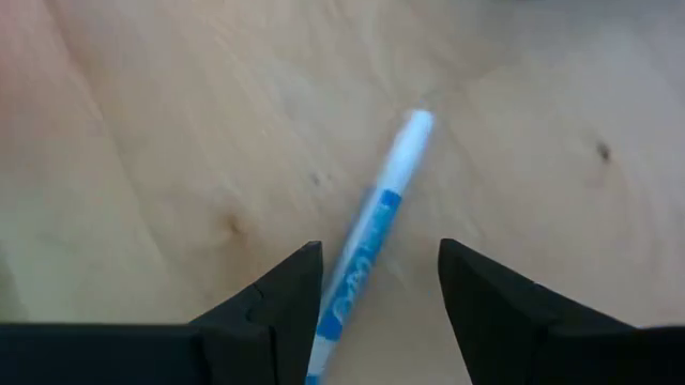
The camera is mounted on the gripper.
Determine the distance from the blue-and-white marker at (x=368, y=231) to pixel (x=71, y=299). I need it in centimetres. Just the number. 10.3
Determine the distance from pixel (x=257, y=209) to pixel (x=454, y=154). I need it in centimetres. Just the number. 7.1
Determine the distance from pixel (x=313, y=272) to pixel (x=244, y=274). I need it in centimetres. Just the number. 4.2
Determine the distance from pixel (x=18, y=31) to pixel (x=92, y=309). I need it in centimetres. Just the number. 10.6
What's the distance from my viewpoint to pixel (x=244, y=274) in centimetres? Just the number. 11.7
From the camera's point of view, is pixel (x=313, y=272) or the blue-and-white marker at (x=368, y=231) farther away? blue-and-white marker at (x=368, y=231)
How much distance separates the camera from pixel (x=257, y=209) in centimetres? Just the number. 11.9
